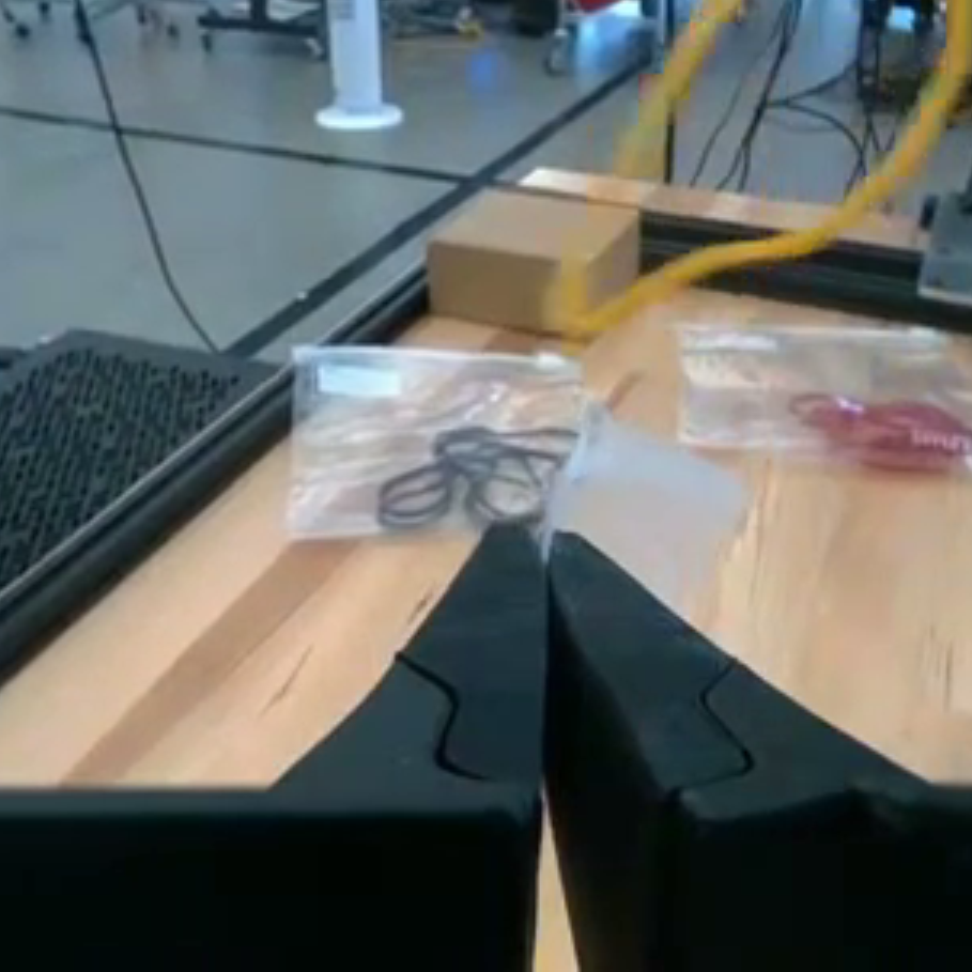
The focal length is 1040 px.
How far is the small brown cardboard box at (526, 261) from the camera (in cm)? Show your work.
Physical size ≈ 13.4 cm
Edges: (428, 249), (634, 276)
Size in pixels = √((634 − 428)² + (276 − 249)²) = 208 px
Depth = focal length × physical size ÷ size in pixels = 1040 × 13.4 ÷ 208 = 67.0 cm
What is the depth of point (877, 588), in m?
0.436
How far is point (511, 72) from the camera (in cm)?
433.6
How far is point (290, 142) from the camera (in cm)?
359.3
